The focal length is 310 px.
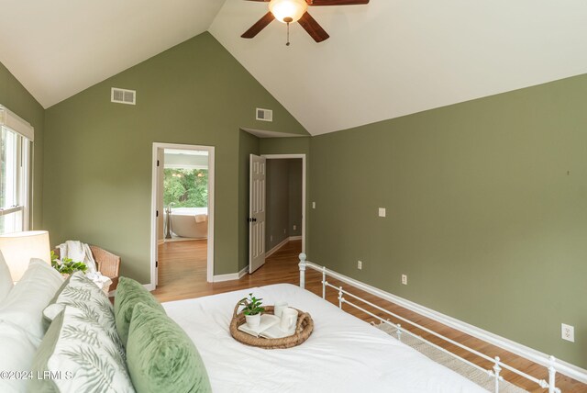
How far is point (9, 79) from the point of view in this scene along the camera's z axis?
2.55m

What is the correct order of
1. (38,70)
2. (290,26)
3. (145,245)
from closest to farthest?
1. (38,70)
2. (290,26)
3. (145,245)

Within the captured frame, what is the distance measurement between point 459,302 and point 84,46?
4482mm

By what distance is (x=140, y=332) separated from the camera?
3.29ft

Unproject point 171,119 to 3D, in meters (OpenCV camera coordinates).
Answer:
(-1.71, -1.08, 4.43)

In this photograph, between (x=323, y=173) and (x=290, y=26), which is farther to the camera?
(x=323, y=173)

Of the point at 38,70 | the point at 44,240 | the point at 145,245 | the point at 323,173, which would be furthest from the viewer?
the point at 323,173

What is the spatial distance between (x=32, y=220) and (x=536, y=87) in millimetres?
5047

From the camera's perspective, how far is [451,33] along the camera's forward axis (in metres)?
2.69

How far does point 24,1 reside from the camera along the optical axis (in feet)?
6.27

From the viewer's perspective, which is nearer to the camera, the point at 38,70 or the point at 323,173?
the point at 38,70

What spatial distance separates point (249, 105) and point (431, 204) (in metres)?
3.04

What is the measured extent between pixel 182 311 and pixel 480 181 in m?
2.91

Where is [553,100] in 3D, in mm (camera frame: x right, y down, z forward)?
(2132, -786, 2574)

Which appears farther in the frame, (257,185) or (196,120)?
(257,185)

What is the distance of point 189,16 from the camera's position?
3.75m

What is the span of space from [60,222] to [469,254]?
475 centimetres

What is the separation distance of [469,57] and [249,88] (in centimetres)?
313

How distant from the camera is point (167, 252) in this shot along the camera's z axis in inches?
265

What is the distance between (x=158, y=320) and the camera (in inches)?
42.4

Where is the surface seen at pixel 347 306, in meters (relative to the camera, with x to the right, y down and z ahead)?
(0.63, 1.29, 3.70)

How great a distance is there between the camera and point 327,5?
2271 mm

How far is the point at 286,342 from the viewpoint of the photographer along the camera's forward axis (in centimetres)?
155
